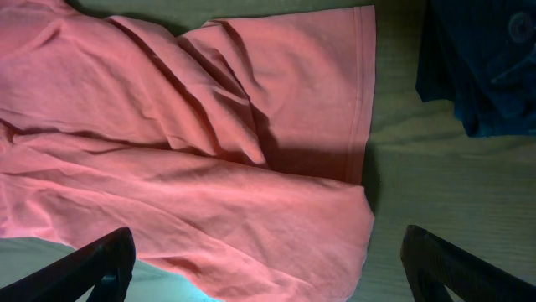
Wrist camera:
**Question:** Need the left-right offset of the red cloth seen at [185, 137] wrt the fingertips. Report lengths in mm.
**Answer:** left: 88mm

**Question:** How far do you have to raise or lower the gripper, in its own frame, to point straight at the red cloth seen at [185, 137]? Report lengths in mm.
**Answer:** down: 39mm

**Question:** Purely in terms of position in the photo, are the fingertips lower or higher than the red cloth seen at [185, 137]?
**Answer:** lower

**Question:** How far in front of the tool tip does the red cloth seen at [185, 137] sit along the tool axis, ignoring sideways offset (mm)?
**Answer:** 200mm

